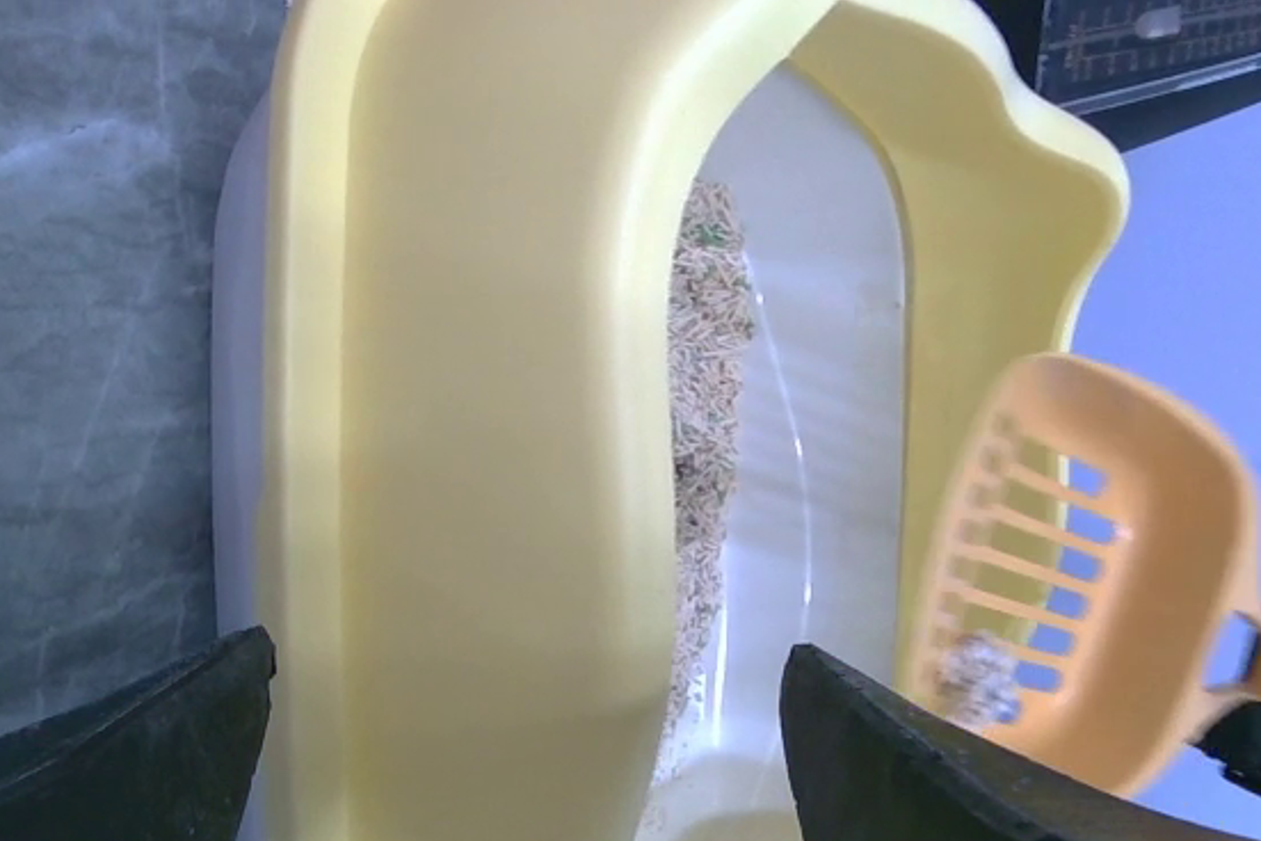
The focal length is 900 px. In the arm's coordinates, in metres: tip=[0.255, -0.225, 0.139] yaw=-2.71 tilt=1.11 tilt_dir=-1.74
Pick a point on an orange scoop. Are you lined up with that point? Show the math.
Orange scoop: at (1102, 517)
Where the gripper would land, going straight down: (523, 658)
Gap right in the picture ≈ 0.163 m
Gap up in the picture ≈ 0.024 m
Picture right, in the arm's axes = (cos(yaw), sin(yaw)) = (cos(-2.71), sin(-2.71)) = (-0.908, -0.418)
Picture up, in the arm's axes = (-sin(yaw), cos(yaw)) = (0.418, -0.908)
Move = gap right * picture right + gap up * picture up = 0.163 * (-0.908, -0.418) + 0.024 * (0.418, -0.908) = (-0.138, -0.090) m
Target = tip + move = (0.255, -0.225) + (-0.138, -0.090) = (0.117, -0.315) m
Distance to move = sqrt((-0.138)^2 + (-0.090)^2) = 0.165 m
Lined up (within 0.02 m)? 0.165 >= 0.02, so no
